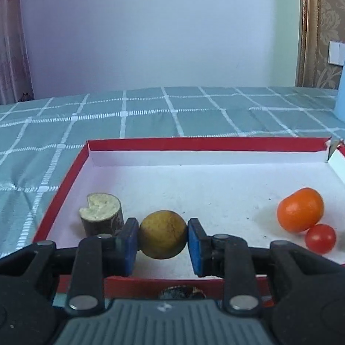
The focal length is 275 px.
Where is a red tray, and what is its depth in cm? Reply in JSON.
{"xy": [61, 196], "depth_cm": 23.4}
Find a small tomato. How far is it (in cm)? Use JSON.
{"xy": [320, 238], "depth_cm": 18.8}
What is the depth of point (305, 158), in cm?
31.8
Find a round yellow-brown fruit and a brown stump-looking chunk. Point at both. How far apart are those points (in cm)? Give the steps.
Round yellow-brown fruit: at (162, 234), depth ≈ 12.8 cm
Brown stump-looking chunk: at (100, 215), depth ≈ 20.2 cm
Offset in the image plane ≈ 4.8 cm
Depth offset = 20.2 − 12.8 = 7.4 cm
Straight-line distance = √(offset in the image plane² + depth offset²) = √(4.8² + 7.4²) = 8.8 cm
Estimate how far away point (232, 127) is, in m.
0.429
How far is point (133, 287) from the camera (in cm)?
15.5
